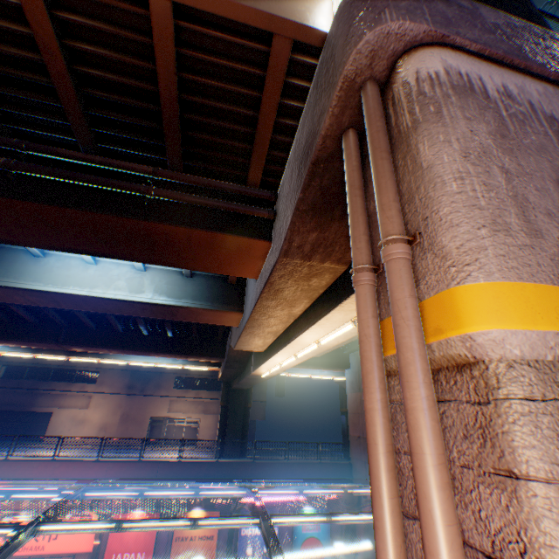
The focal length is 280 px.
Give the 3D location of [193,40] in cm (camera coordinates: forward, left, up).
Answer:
(456, 140, 390)

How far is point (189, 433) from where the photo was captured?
3853cm

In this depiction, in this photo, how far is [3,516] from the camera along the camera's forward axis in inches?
605

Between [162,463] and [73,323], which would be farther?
[73,323]

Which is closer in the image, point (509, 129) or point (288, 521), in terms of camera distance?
point (509, 129)

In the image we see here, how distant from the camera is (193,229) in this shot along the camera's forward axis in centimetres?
617

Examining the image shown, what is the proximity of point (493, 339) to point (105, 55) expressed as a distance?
6568 mm

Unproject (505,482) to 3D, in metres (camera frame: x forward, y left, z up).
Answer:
(1.54, -1.24, -1.12)

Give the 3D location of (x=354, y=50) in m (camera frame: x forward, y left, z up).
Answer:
(3.05, -0.82, 2.50)

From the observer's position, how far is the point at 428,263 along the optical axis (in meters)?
2.18

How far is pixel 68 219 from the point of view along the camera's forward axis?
19.8 ft

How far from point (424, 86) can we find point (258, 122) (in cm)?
330

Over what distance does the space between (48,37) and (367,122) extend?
5024 millimetres

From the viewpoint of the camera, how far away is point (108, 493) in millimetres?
11812

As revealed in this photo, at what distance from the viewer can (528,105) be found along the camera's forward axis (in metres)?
2.93

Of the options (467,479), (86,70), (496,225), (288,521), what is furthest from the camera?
(288,521)

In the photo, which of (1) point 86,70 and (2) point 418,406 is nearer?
(2) point 418,406

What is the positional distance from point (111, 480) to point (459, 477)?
60.0 feet

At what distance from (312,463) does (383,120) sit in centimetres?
2295

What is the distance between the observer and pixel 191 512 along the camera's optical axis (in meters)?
17.4

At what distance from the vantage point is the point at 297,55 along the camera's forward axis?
4.65 meters

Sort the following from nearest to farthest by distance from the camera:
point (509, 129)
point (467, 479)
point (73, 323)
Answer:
1. point (467, 479)
2. point (509, 129)
3. point (73, 323)

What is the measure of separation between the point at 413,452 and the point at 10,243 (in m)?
9.48
